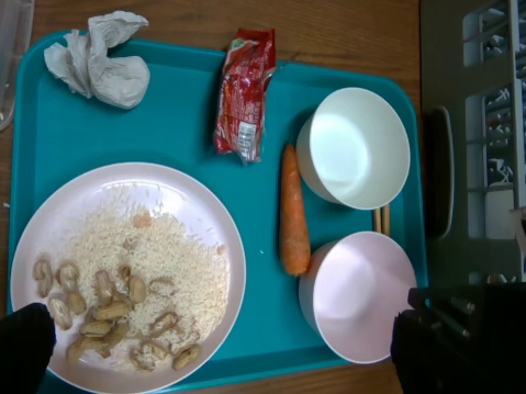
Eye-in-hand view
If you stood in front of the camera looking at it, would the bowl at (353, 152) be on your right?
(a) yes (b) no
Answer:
(b) no
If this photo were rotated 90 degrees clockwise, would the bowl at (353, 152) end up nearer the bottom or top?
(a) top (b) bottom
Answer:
(b) bottom
